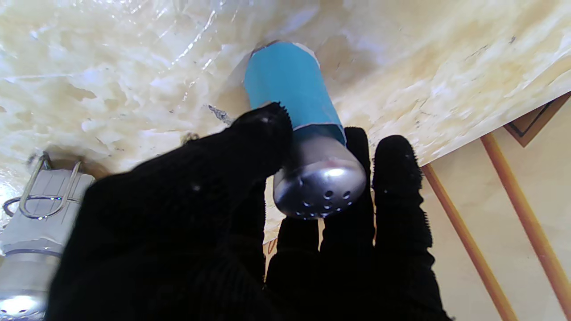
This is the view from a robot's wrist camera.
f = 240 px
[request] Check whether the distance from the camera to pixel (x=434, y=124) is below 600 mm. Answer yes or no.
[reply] Yes
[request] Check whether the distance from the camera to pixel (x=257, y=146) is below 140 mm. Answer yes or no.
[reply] Yes
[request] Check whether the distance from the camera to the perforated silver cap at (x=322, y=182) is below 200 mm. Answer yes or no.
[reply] Yes
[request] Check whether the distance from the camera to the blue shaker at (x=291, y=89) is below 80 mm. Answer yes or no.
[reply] No
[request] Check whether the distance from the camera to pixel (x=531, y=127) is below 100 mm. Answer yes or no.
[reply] No
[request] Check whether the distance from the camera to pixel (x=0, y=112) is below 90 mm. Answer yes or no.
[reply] No
